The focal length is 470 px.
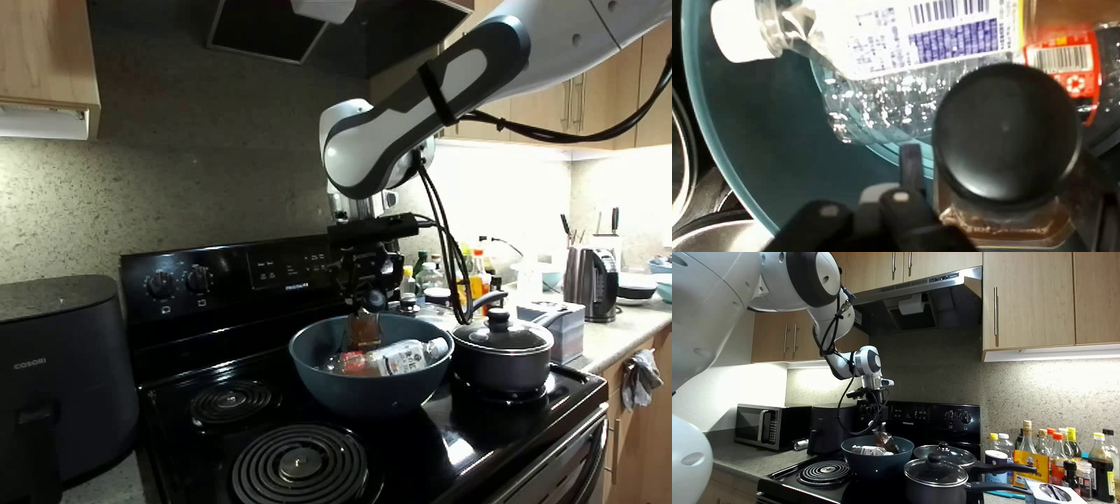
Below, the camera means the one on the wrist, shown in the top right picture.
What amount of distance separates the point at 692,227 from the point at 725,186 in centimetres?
5.8

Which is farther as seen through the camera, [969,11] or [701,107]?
[701,107]

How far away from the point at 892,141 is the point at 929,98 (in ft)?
0.140

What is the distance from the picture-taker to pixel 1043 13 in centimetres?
20.8

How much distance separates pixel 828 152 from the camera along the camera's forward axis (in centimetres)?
30.4

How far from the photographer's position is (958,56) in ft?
0.724

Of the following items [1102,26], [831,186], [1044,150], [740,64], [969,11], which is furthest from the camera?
[831,186]

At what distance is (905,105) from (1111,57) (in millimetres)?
109

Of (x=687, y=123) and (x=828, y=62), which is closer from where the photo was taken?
(x=828, y=62)

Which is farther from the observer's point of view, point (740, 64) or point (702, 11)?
point (740, 64)

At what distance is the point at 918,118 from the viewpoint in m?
0.257

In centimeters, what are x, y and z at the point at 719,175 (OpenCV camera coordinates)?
(-13.3, 3.8, 35.8)

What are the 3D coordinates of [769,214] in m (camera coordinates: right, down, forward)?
(-0.069, 0.048, 0.257)

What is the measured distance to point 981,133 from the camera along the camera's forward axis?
0.412 ft

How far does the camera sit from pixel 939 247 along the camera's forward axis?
9.6 cm

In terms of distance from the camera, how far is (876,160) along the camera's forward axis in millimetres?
315

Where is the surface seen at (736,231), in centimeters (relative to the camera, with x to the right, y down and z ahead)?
(-12.0, 7.9, 35.4)

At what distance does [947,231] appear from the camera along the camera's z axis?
102 mm

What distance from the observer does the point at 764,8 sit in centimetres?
21.9

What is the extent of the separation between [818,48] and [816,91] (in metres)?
0.089

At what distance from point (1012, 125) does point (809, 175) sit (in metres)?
0.189

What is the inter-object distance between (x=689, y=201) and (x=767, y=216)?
0.080 m

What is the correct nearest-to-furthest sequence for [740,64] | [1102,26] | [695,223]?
[1102,26] → [740,64] → [695,223]
